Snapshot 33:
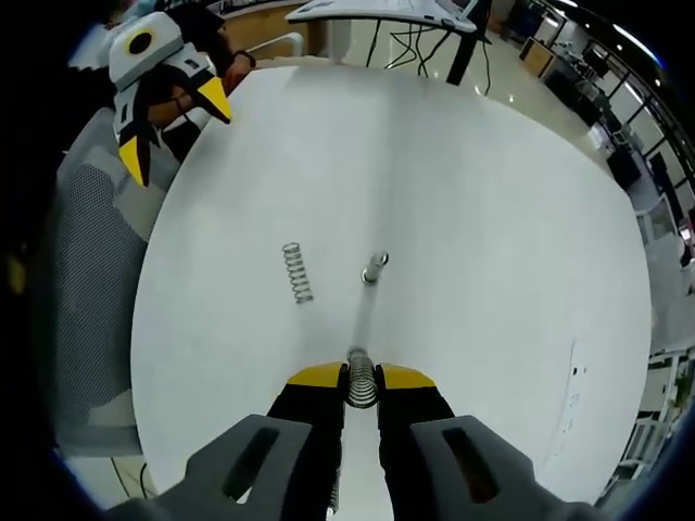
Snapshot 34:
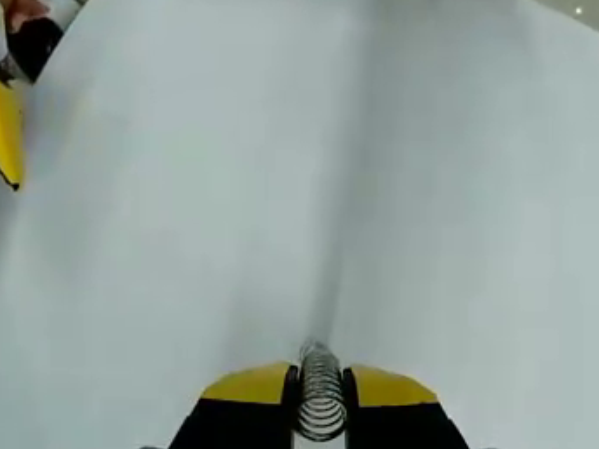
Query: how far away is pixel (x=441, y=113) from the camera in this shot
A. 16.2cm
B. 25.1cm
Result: B
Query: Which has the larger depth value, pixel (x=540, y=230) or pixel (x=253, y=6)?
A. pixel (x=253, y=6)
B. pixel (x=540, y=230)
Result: A
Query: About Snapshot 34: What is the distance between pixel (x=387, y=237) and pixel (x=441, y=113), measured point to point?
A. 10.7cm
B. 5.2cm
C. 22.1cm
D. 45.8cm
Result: A
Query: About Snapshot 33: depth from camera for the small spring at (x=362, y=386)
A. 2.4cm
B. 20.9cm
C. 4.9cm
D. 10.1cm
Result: D
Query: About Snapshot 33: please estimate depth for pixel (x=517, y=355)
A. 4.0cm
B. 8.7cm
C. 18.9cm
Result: C
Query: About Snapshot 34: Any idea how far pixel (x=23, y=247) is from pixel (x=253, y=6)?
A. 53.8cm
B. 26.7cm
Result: B
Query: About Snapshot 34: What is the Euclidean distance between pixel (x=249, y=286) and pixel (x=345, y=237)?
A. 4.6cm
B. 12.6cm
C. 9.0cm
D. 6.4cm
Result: D
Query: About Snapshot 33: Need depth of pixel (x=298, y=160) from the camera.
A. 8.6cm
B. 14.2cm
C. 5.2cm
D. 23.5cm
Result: D
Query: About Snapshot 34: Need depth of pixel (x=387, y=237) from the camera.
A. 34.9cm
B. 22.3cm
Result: B
